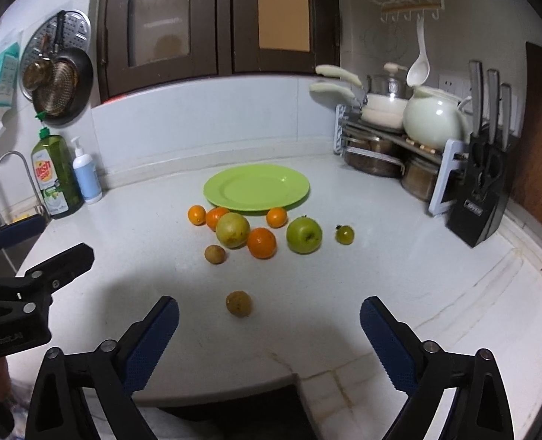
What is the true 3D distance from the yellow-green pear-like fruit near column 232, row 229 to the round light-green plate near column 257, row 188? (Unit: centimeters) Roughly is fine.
20 cm

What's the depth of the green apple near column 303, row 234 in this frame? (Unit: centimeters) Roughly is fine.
30 cm

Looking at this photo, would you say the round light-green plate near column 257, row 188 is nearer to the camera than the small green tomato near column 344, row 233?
No

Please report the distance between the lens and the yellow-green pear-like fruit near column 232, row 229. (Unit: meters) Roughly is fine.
0.31 m

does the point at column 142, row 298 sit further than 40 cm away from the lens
No

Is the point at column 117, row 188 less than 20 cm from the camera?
No

